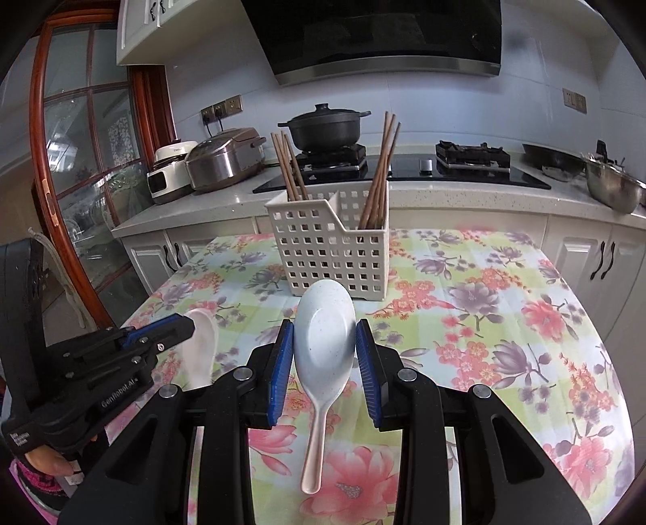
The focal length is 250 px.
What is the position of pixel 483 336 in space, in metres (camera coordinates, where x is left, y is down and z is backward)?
(-0.189, 0.082, -0.246)

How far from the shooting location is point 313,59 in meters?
0.691

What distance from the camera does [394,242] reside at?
473 millimetres

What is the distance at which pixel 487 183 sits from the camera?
1.488ft

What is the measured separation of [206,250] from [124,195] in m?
1.133

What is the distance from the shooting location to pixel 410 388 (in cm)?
7.0

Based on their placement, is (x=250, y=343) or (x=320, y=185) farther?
(x=320, y=185)

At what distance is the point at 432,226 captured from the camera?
496 millimetres

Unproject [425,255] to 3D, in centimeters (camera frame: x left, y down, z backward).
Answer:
(-18.0, -2.2, -42.0)

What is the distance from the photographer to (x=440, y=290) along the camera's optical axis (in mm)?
333

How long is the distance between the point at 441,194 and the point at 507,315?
27.3cm

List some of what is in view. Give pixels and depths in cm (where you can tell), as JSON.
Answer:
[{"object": "glossy white ceramic spoon", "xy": [201, 347]}, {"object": "speckled pale-blue rice paddle", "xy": [325, 323], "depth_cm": 11.4}]

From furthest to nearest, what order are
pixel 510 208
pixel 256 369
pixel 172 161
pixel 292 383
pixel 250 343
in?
pixel 172 161 > pixel 510 208 > pixel 250 343 > pixel 292 383 > pixel 256 369

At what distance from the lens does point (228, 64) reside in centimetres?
84.0

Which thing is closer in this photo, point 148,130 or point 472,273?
point 472,273

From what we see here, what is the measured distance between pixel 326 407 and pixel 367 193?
290 mm

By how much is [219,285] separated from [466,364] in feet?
1.366

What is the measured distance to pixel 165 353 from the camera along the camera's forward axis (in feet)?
0.972
